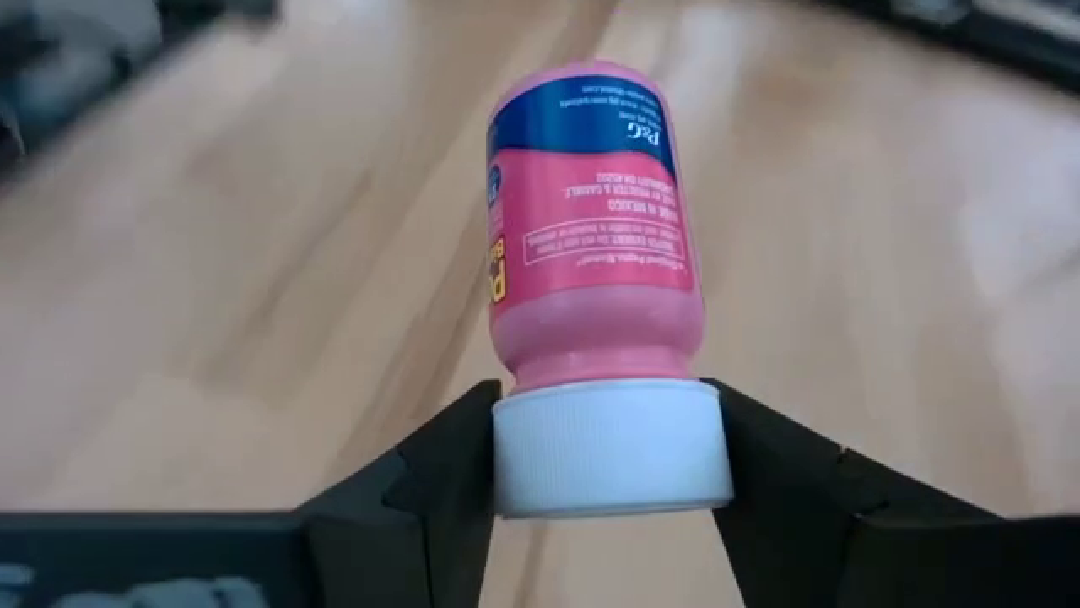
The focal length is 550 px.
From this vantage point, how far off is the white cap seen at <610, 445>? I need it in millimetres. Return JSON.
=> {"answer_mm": 73}
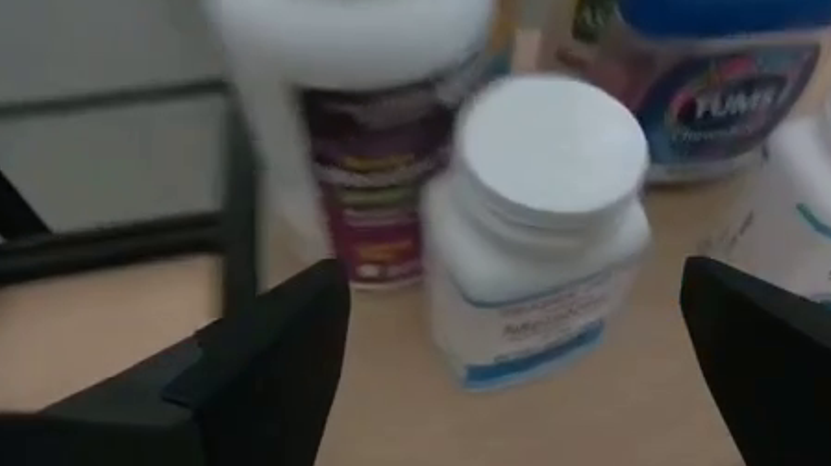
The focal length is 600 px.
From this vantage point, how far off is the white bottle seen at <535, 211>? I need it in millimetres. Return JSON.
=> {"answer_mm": 116}
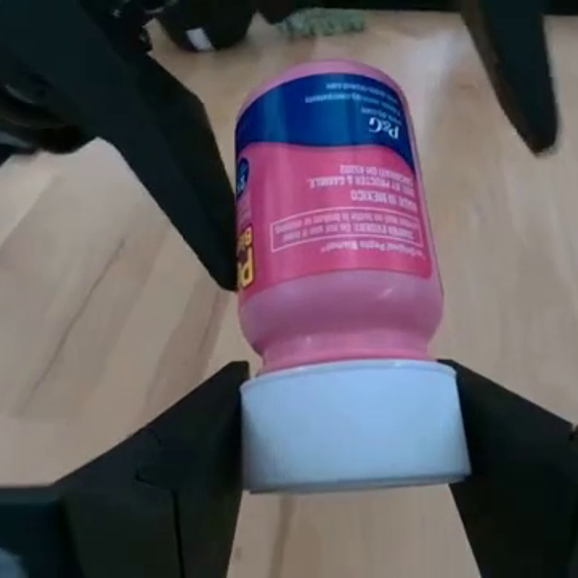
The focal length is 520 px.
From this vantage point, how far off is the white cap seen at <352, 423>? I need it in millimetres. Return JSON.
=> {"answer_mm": 73}
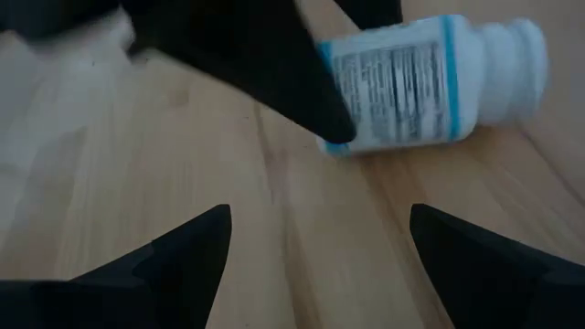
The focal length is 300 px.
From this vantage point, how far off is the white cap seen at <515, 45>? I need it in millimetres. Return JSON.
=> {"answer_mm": 113}
